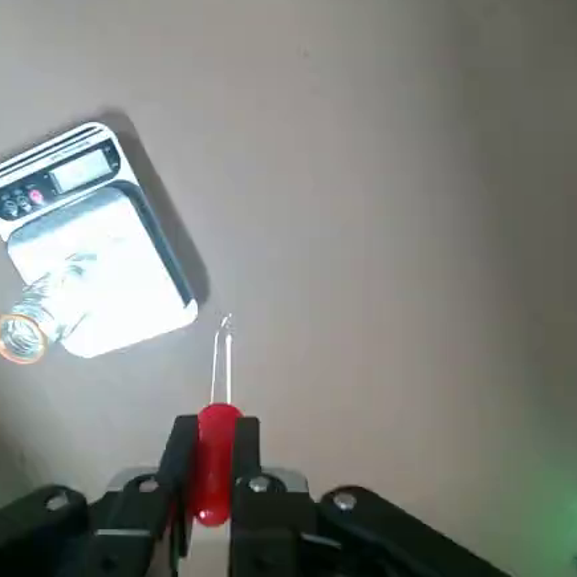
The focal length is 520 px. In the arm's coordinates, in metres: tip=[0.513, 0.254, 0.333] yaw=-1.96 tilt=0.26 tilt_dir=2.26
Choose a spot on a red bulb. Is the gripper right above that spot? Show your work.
Red bulb: pixel (212, 479)
Going straight down, the gripper lands at: (283, 200)
Error right in the picture ≈ 0.003 m
Error up in the picture ≈ 0.010 m, after correcting for the viewing angle (in raw pixels, the point is below the landing spot)
Picture right, in the arm's axes = (cos(yaw), sin(yaw)) = (cos(-1.96), sin(-1.96)) = (-0.379, -0.925)
Picture up, in the arm's axes = (-sin(yaw), cos(yaw)) = (0.925, -0.379)
Move = error right × picture right + error up × picture up = 0.003 × (-0.379, -0.925) + 0.010 × (0.925, -0.379) = (0.008, -0.007) m
New position = tip + move = (0.513, 0.254) + (0.008, -0.007) = (0.521, 0.247) m
Length of the move = √(0.008² + (-0.007)²) = 0.011 m
Lined up (within 0.02 m)? 0.011 < 0.02, so yes
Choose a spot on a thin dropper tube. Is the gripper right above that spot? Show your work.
Thin dropper tube: pixel (220, 366)
Going straight down, the gripper lands at: (283, 200)
Error right in the picture ≈ -0.062 m
Error up in the picture ≈ -0.177 m
Picture right, in the arm's axes = (cos(yaw), sin(yaw)) = (cos(-1.96), sin(-1.96)) = (-0.379, -0.925)
Picture up, in the arm's axes = (-sin(yaw), cos(yaw)) = (0.925, -0.379)
Move = error right × picture right + error up × picture up = -0.062 × (-0.379, -0.925) + (-0.177) × (0.925, -0.379) = (-0.140, 0.124) m
New position = tip + move = (0.513, 0.254) + (-0.140, 0.124) = (0.373, 0.378) m
Length of the move = √((-0.140)² + 0.124²) = 0.187 m
Lined up (within 0.02 m)? 0.187 ≥ 0.02, so no
